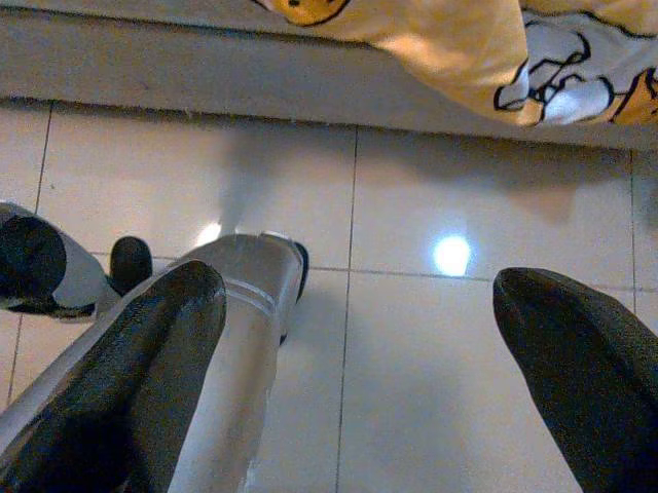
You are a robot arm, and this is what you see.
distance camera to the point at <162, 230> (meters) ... 0.675
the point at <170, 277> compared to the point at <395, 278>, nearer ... point at <170, 277>
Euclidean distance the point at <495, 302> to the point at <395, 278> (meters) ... 0.583
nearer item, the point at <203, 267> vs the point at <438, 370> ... point at <203, 267>
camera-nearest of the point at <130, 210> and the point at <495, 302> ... point at <495, 302>
